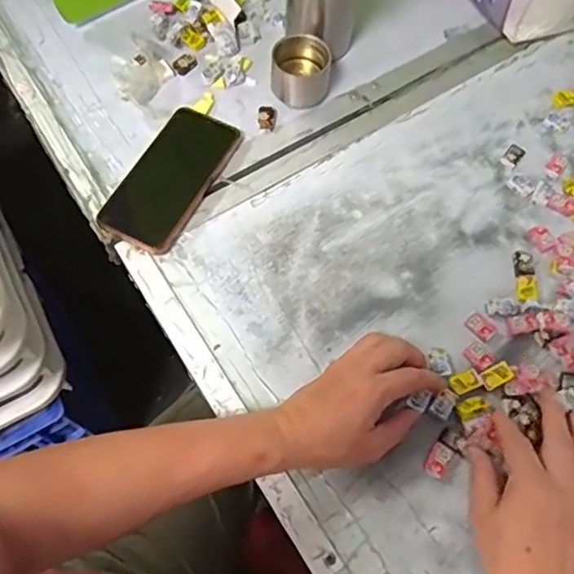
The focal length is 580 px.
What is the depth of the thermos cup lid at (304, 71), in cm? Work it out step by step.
Opposite edges: (300, 34), (300, 109)
Real span across the view ~ 8.1 cm
Span in pixels = 109 - 34 = 75 px
Distance = focal length * real span / span in pixels = 580 * 8.1 / 75 = 62.6 cm
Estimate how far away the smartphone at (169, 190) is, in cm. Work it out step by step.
Opposite edges: (210, 116), (126, 241)
Real span across the view ~ 15.5 cm
Span in pixels = sqrt((210 - 126)**2 + (241 - 116)**2) = 151 px
Distance = focal length * real span / span in pixels = 580 * 15.5 / 151 = 59.5 cm
